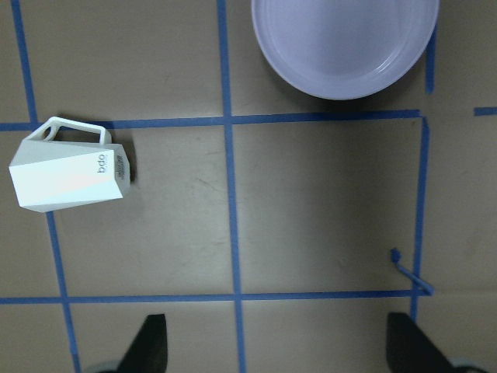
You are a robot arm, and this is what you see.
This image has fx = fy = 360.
Prompt: Identify whether the end effector should move up or down in the wrist image to point at the plate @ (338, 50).
Response: The gripper, to aim squarely at the plate, must move in the image up.

Prompt: Where does the plate sit, left or right, with respect to the gripper?
Response: Relative to the gripper, the plate is on the right.

Prompt: How far does the TCP still need to travel forward to reach the level of the plate?
Response: The forward offset of the plate from the gripper's fingertips along the gripper's axis is 27.4 centimeters.

